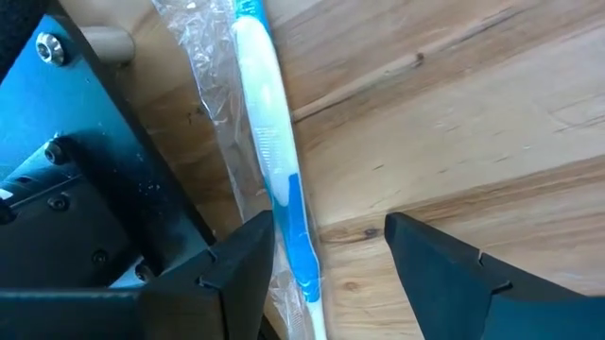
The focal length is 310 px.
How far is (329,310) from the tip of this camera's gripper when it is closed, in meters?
0.03

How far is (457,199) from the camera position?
7.4 centimetres

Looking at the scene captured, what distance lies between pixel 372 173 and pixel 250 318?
0.05 meters

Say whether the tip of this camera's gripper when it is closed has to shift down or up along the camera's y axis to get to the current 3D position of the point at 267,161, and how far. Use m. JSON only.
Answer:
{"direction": "up", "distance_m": 0.022}

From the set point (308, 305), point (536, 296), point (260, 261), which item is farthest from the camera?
point (308, 305)

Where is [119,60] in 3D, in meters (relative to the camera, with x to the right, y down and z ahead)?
(-0.062, -0.037, 0.102)

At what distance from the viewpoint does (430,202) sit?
77mm

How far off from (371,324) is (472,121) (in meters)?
0.07

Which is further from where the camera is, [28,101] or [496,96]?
[28,101]

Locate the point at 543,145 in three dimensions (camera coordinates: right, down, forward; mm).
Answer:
(48, -5, 61)

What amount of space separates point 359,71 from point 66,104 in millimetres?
87

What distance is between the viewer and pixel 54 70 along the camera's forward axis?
87 mm

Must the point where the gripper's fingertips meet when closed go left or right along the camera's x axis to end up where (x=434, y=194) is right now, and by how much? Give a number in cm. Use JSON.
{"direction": "right", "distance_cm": 2.2}

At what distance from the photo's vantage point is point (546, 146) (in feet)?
0.20

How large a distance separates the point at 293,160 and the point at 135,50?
0.217ft

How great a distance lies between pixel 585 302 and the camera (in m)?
0.04

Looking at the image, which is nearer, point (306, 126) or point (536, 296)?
point (536, 296)

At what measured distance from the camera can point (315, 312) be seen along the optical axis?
112mm

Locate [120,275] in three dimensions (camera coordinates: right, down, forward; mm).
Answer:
(-66, 37, 109)

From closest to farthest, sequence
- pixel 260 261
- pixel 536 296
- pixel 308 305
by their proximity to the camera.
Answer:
pixel 536 296
pixel 260 261
pixel 308 305

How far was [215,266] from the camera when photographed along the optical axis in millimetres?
65

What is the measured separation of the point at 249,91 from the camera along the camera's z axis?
8.5 cm

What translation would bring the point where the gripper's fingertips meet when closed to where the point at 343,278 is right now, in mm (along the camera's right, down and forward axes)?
(3, 16, -9)

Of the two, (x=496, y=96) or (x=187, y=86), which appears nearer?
(x=496, y=96)

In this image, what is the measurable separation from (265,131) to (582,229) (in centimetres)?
7.8

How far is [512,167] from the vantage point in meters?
0.07
